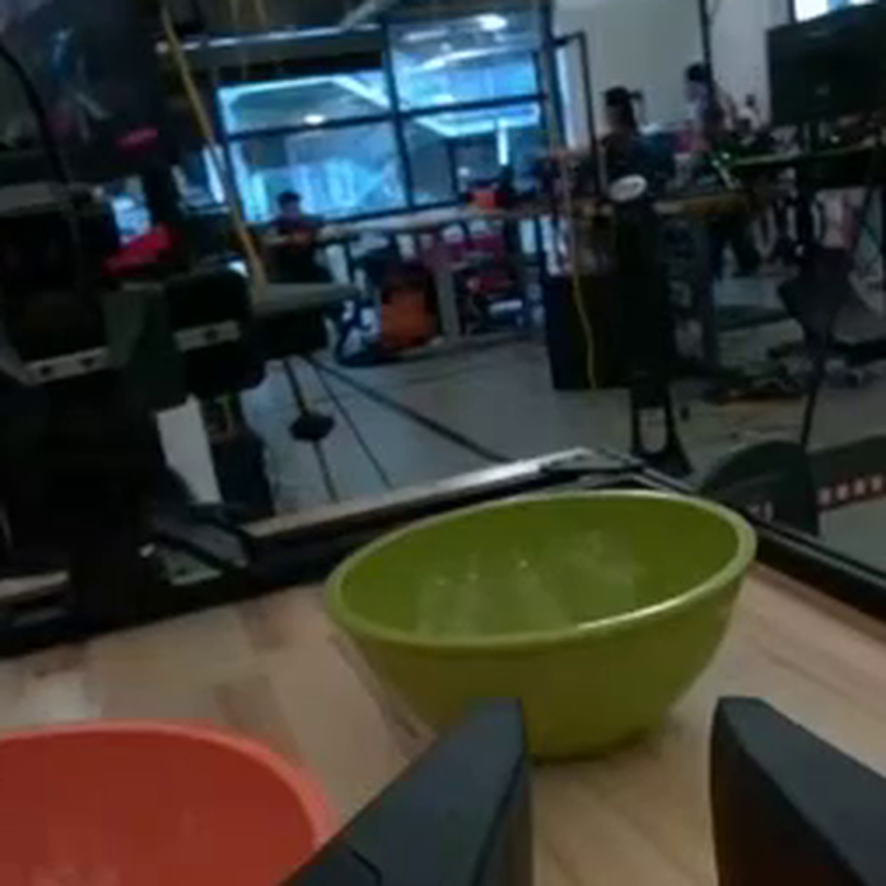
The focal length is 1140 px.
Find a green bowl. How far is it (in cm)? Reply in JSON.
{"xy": [551, 597], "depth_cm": 57.8}
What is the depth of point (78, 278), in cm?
54.9
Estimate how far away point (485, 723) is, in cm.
9.9
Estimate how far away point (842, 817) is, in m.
0.08
